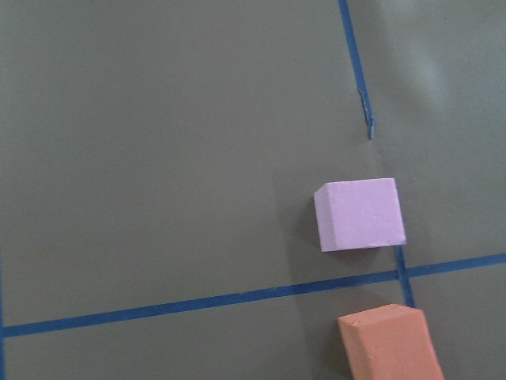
How far are the orange block seen at [387, 342] and the pink block seen at [360, 213] from each other?
A) 74mm B) 108mm C) 157mm
Answer: B)
Tell me how wide the pink block seen at [360, 213] is.
A) 444mm B) 251mm C) 80mm D) 142mm
Answer: C)
